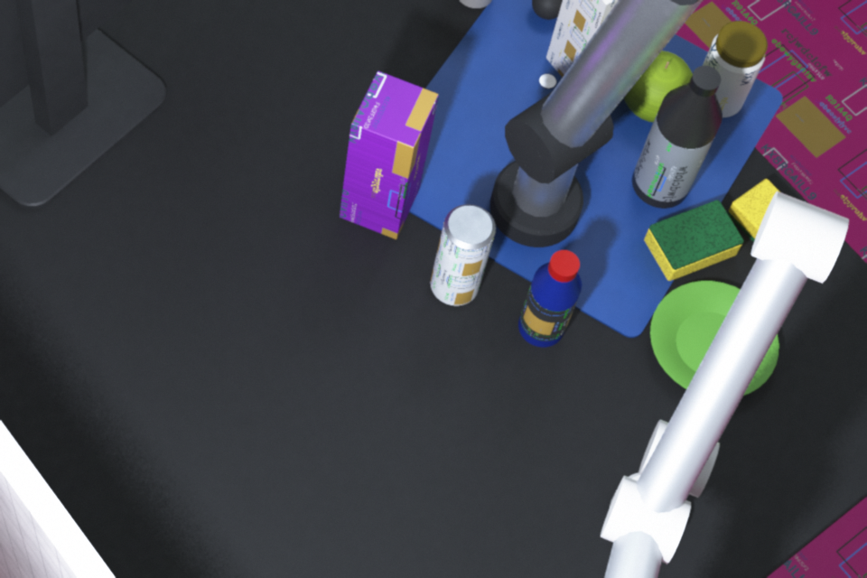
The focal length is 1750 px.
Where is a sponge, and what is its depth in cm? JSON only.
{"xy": [693, 239], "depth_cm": 191.6}
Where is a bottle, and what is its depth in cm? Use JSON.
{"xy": [679, 140], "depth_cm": 184.8}
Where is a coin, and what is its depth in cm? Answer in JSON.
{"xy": [547, 81], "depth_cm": 202.9}
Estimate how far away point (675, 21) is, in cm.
151.5
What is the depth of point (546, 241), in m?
1.913
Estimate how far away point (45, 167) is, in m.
1.897
